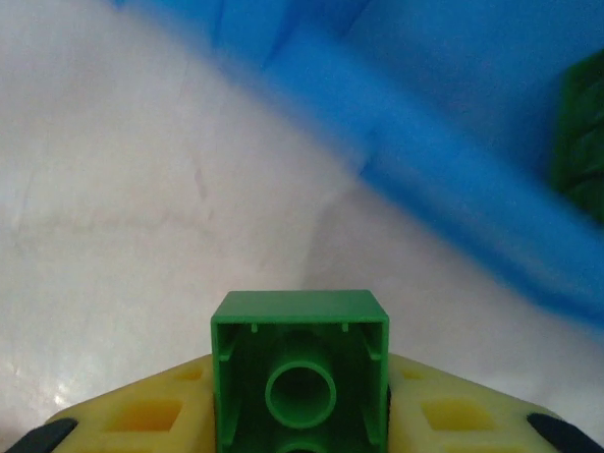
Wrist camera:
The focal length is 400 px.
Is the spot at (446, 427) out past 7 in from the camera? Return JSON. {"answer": false}
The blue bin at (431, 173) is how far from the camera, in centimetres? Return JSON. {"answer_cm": 8.8}
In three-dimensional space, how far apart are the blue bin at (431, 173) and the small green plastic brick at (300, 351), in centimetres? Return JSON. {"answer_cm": 4.7}
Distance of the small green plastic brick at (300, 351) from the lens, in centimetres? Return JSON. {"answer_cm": 7.5}
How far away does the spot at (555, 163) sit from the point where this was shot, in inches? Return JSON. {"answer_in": 5.5}
